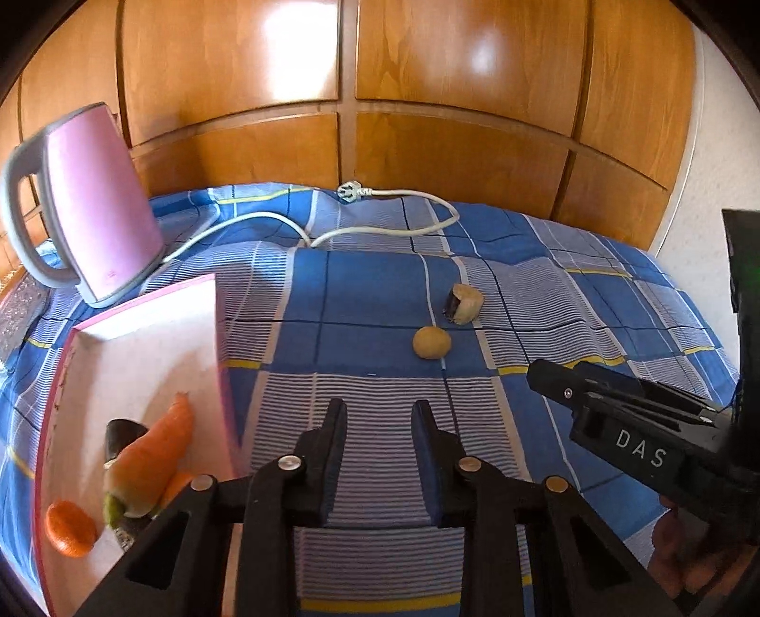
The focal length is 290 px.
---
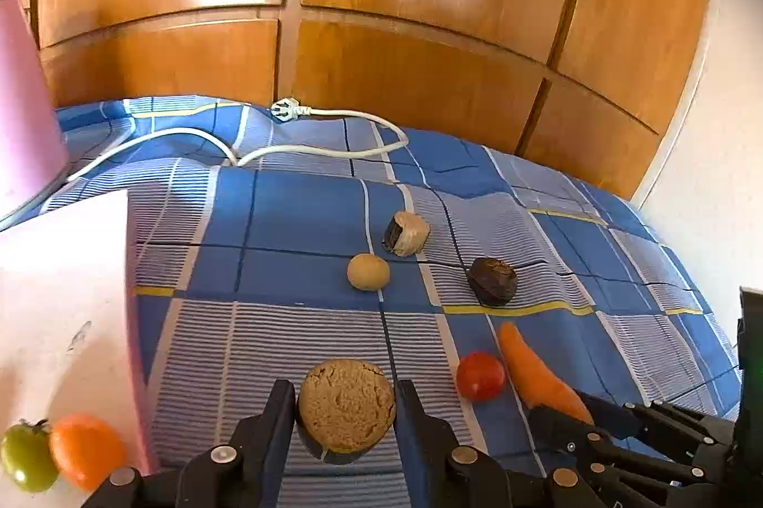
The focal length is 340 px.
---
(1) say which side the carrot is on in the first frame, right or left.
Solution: left
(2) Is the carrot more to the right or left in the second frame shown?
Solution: right
